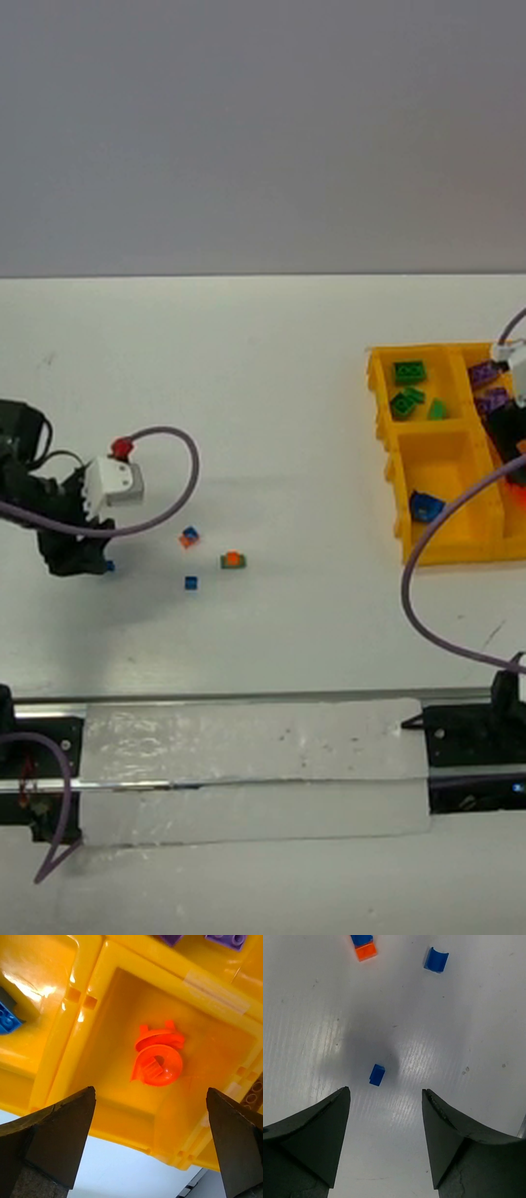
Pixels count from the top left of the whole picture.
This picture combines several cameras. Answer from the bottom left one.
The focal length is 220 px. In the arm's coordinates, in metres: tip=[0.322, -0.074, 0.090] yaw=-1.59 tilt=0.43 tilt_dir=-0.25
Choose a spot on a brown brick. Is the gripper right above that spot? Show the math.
Brown brick: at (256, 1091)
Spot straight below the gripper: (146, 1056)
Error right in the picture ≈ 0.124 m
Error up in the picture ≈ -0.052 m
Picture right, in the arm's axes = (cos(yaw), sin(yaw)) = (cos(-1.59), sin(-1.59)) = (-0.019, -1.000)
Picture up, in the arm's axes = (-sin(yaw), cos(yaw)) = (1.000, -0.019)
Move = error right * picture right + error up * picture up = 0.124 * (-0.019, -1.000) + (-0.052) * (1.000, -0.019) = (-0.054, -0.123) m
Target = tip + move = (0.322, -0.074) + (-0.054, -0.123) = (0.268, -0.197) m
Distance to move = sqrt((-0.054)^2 + (-0.123)^2) = 0.134 m
Lined up (within 0.02 m)? 0.134 >= 0.02, so no
